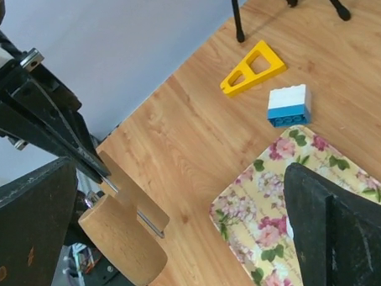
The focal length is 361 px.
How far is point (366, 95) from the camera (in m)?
0.56
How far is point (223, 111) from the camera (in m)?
0.72
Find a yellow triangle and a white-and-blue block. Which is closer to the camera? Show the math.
Yellow triangle: pixel (252, 67), depth ≈ 72.8 cm
White-and-blue block: pixel (287, 104), depth ≈ 59.7 cm
Compare the depths: 59.7 < 72.8
Closer: white-and-blue block
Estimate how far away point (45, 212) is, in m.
0.11
